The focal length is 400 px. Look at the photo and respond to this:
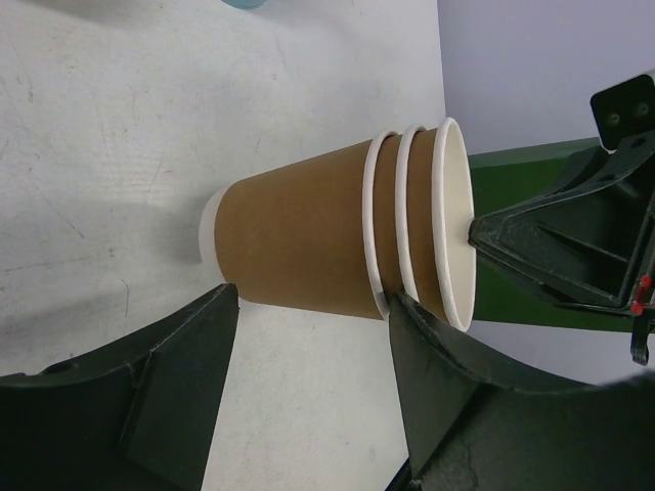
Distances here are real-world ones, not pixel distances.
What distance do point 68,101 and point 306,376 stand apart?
256 mm

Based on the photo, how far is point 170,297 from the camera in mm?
237

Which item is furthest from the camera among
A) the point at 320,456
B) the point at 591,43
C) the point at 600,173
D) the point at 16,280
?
the point at 591,43

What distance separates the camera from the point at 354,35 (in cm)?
41.5

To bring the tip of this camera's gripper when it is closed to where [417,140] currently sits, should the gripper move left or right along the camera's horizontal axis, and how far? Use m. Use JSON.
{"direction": "right", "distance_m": 0.039}

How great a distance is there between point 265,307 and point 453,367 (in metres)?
0.236

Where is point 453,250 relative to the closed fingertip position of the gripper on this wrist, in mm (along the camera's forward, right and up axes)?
(43, 66, 17)

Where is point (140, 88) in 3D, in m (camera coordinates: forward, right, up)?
(0.224, -0.104, 0.091)

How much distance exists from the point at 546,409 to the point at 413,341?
6.2 cm

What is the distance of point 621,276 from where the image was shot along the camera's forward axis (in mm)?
199

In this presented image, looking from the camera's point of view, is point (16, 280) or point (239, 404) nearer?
point (16, 280)

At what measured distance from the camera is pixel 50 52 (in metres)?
0.188

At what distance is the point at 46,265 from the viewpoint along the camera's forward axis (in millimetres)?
185

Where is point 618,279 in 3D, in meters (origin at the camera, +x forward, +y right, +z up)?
(0.199, 0.147, -0.015)

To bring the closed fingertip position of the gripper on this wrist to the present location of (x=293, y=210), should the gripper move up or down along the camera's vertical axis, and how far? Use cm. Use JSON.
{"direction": "up", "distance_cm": 3.3}

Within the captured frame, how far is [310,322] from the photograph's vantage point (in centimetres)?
34.5

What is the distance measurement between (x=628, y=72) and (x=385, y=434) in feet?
1.886

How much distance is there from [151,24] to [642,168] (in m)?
0.284

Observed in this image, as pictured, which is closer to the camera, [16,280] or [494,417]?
[494,417]

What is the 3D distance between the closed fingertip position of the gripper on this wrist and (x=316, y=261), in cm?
1.7

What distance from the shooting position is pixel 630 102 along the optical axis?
0.248 metres

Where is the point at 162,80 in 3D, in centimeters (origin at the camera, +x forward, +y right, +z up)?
(23.5, -9.6, 10.0)

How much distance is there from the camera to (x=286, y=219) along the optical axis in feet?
0.549

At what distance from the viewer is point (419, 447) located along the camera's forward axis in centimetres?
9.8

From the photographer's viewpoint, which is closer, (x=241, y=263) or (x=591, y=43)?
(x=241, y=263)

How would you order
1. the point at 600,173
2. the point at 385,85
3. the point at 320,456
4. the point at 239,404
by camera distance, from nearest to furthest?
1. the point at 600,173
2. the point at 239,404
3. the point at 320,456
4. the point at 385,85

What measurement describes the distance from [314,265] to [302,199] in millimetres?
27
